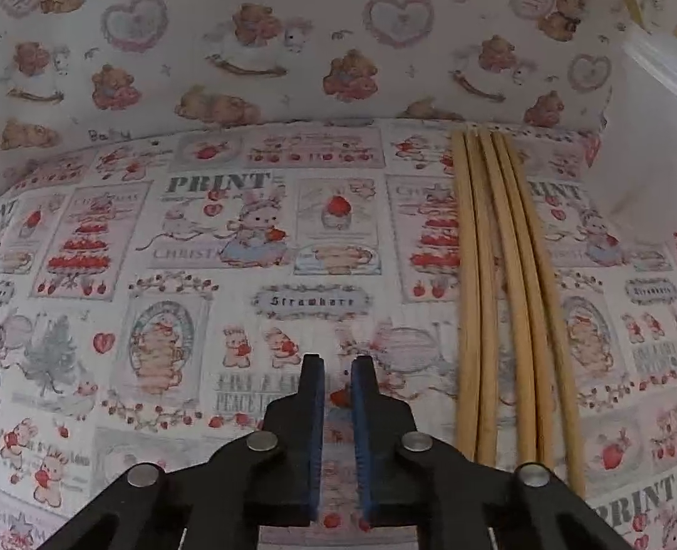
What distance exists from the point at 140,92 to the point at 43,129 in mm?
77

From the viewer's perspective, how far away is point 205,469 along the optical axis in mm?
69

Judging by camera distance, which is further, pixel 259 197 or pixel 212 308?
pixel 259 197

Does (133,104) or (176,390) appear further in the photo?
(133,104)

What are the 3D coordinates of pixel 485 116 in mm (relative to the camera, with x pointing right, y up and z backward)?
(93, 100, -216)

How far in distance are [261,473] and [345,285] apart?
0.09 metres

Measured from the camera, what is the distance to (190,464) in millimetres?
112

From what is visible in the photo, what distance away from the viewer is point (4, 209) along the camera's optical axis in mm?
179

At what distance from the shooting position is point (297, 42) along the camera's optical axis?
0.556 feet

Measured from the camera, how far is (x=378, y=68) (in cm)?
18.7

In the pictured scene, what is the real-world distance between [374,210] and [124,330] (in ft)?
0.40

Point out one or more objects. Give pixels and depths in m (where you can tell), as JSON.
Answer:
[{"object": "printed tablecloth", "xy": [96, 301], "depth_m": 0.145}, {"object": "loose chopsticks", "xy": [516, 309], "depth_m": 0.143}, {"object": "white plastic cup", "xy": [672, 143]}]

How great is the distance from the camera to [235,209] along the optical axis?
0.571ft

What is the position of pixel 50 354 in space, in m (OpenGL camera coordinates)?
(-0.124, -0.035, -0.129)

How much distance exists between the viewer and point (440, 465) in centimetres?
7.2

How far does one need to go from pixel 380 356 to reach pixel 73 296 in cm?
13.7

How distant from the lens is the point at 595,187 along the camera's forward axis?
0.18m

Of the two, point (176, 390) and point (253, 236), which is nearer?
point (176, 390)
